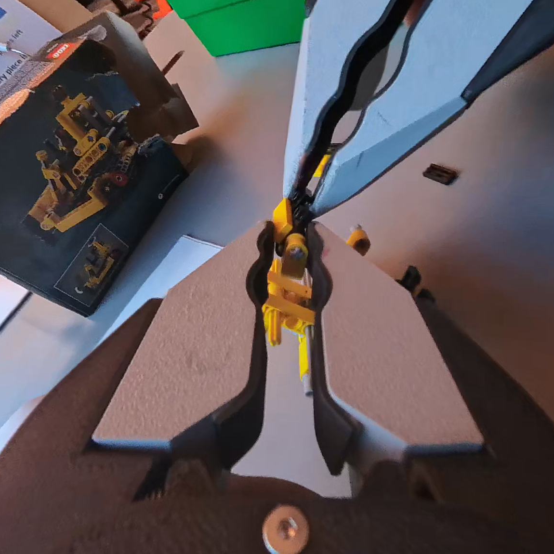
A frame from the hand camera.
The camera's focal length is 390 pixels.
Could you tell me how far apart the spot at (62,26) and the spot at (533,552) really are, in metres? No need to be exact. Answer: 0.42 m
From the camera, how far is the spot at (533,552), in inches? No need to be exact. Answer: 2 in
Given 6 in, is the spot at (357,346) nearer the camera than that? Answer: Yes
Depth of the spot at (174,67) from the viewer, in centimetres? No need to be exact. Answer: 50 cm
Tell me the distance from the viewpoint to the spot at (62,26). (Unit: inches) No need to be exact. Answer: 13 in
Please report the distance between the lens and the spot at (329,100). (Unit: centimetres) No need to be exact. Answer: 13 cm
